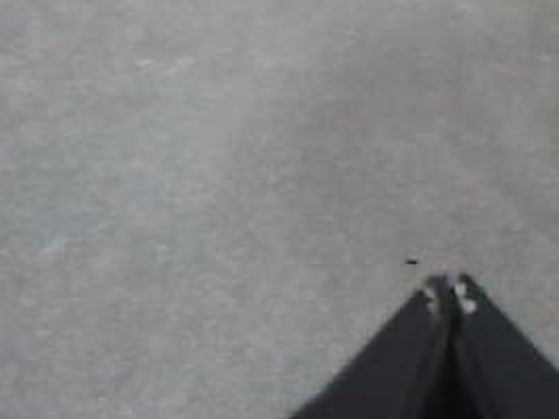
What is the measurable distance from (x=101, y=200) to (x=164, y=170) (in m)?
0.024

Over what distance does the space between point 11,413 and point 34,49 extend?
196mm

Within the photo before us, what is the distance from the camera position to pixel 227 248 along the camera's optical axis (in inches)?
12.63

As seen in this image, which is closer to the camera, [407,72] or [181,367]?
[181,367]

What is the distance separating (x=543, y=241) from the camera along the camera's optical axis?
1.020 feet

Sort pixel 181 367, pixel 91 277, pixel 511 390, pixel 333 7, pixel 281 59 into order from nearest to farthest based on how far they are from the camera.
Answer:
pixel 511 390 → pixel 181 367 → pixel 91 277 → pixel 281 59 → pixel 333 7

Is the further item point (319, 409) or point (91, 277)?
point (91, 277)

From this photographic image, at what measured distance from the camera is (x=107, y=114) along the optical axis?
385 mm

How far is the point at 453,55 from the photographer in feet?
1.332

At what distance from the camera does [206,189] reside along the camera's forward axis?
345 mm

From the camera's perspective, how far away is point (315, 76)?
398 mm

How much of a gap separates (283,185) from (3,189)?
95 millimetres

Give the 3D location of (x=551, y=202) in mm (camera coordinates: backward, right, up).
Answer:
(-326, 95, 2)

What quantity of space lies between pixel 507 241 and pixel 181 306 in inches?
4.18

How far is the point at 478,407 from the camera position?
0.096 meters

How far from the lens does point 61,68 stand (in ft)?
1.353

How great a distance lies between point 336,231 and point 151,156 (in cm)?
8.0

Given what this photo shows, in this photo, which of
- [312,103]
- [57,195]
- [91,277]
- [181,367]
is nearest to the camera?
[181,367]

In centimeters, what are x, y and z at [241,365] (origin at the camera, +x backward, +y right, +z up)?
(-28.2, -1.0, -4.4)

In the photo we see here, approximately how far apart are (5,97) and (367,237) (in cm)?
16.5

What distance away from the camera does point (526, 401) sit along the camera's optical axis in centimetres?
9.3

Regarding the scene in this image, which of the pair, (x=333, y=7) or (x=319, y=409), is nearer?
(x=319, y=409)

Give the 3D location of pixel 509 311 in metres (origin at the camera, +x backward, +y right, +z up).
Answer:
(-0.289, 0.070, -0.032)
